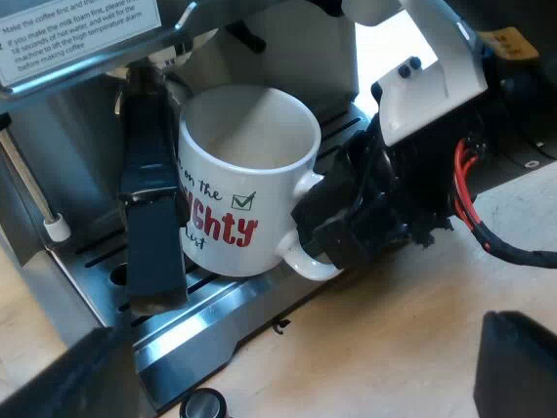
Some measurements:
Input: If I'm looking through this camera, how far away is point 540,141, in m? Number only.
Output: 0.241
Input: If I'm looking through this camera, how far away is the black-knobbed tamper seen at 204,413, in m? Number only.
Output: 0.303
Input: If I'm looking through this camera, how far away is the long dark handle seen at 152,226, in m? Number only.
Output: 0.228
